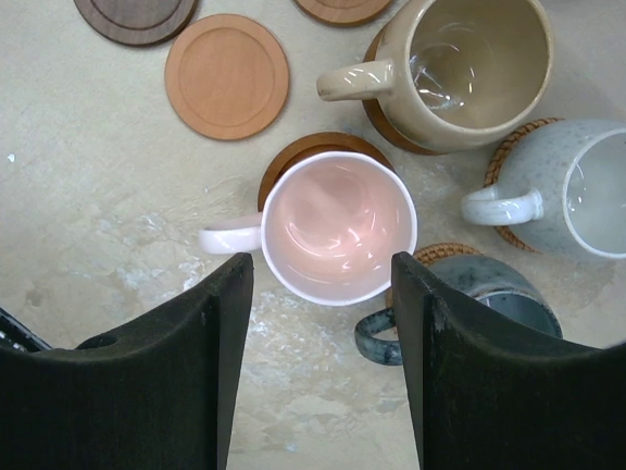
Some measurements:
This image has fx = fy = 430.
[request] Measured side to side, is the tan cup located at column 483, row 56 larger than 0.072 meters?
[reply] Yes.
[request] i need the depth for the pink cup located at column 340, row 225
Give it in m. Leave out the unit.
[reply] 0.325
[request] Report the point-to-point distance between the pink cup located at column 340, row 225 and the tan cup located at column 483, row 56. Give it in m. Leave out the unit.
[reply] 0.154
